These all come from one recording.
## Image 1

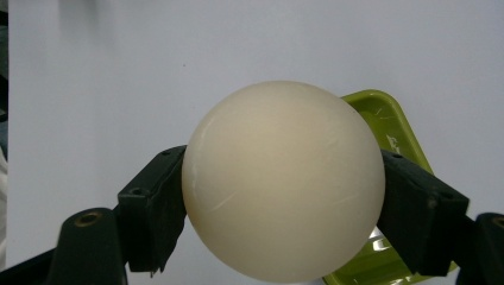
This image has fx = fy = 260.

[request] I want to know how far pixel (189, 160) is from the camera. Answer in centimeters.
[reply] 8.1 cm
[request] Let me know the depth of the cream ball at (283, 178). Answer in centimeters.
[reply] 7.5 cm
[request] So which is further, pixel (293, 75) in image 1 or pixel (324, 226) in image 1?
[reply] Pixel (293, 75) in image 1
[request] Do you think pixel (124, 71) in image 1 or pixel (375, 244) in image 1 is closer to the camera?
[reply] Pixel (375, 244) in image 1
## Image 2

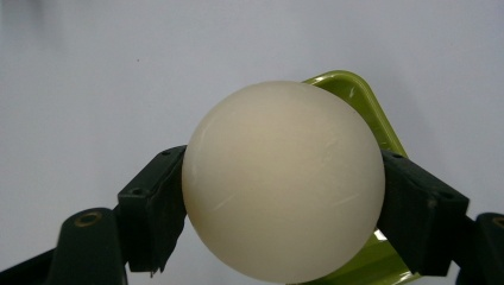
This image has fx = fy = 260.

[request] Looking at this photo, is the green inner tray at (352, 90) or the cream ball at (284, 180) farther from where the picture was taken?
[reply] The green inner tray
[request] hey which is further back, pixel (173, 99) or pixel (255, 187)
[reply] Pixel (173, 99)
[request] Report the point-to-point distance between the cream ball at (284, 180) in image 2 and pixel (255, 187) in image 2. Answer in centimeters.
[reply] 0.9 cm
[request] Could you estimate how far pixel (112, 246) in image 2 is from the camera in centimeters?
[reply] 5.5 cm
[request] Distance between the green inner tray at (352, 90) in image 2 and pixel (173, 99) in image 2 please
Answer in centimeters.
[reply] 13.8 cm
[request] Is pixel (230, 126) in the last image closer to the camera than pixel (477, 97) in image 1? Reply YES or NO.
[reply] YES
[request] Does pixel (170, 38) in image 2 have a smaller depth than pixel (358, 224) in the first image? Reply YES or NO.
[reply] NO
